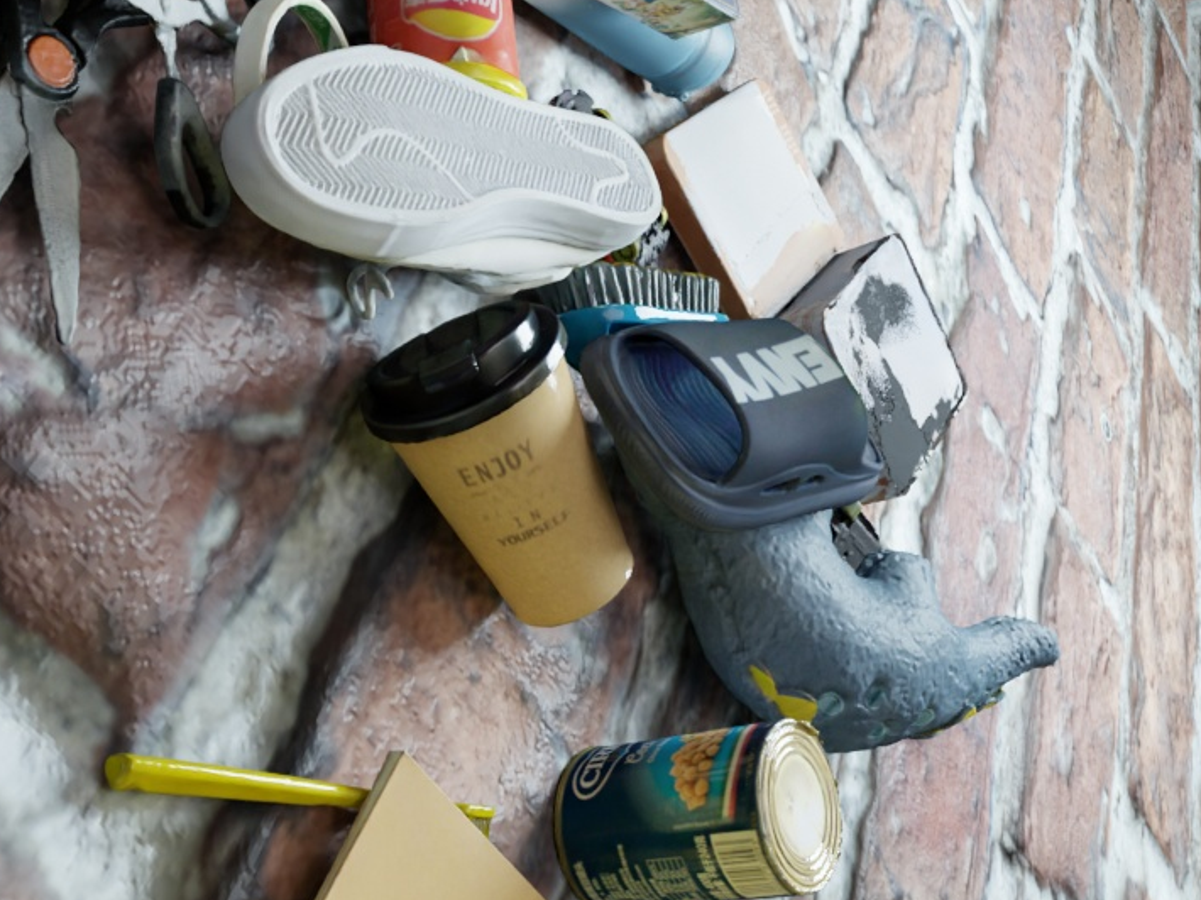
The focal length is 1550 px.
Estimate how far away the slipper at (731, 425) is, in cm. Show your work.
Edges: (599, 413), (869, 413)
Physical size across the line of sight ~ 13.3 cm
Apparent size = 869 - 599 = 270 px
Distance = focal length * physical size / apparent size = 1550 * 13.3 / 270 = 76.4 cm
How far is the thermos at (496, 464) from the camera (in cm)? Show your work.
Edges: (455, 317), (551, 627)
Physical size across the line of sight ~ 14.1 cm
Apparent size = sqrt((551 - 455)**2 + (627 - 317)**2) = 325 px
Distance = focal length * physical size / apparent size = 1550 * 14.1 / 325 = 67.2 cm
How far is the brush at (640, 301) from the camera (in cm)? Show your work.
Edges: (563, 332), (718, 282)
Physical size across the line of sight ~ 8.6 cm
Apparent size = sqrt((718 - 563)**2 + (332 - 282)**2) = 163 px
Distance = focal length * physical size / apparent size = 1550 * 8.6 / 163 = 81.8 cm
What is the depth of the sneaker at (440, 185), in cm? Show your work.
Edges: (235, 107), (634, 240)
Physical size across the line of sight ~ 18.2 cm
Apparent size = sqrt((634 - 235)**2 + (240 - 107)**2) = 421 px
Distance = focal length * physical size / apparent size = 1550 * 18.2 / 421 = 67.0 cm
